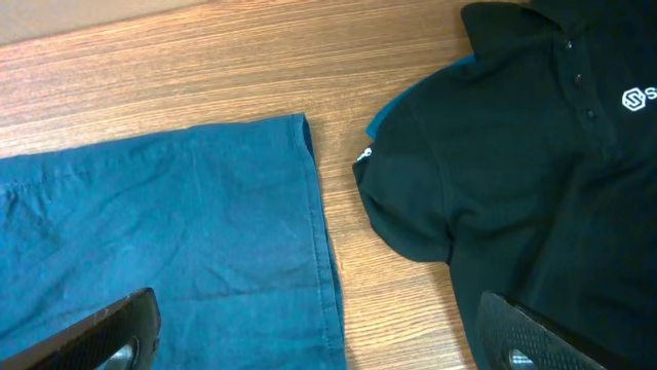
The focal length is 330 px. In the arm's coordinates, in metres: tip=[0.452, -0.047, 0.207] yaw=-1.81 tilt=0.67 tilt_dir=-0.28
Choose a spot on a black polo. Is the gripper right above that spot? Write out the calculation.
Black polo: at (534, 134)
Going straight down, the gripper lands at: (319, 277)
Gap right in the picture ≈ 0.203 m
Gap up in the picture ≈ 0.132 m
Picture right, in the arm's axes = (cos(yaw), sin(yaw)) = (cos(-1.81), sin(-1.81)) = (-0.237, -0.972)
Picture up, in the arm's axes = (-sin(yaw), cos(yaw)) = (0.972, -0.237)
Move = gap right · picture right + gap up · picture up = 0.203 · (-0.237, -0.972) + 0.132 · (0.972, -0.237) = (0.080, -0.229) m
Target = tip + move = (0.452, -0.047) + (0.080, -0.229) = (0.532, -0.276) m
Distance to move = √(0.080² + (-0.229)²) = 0.243 m
Lined up (within 0.02 m)? 0.243 ≥ 0.02, so no
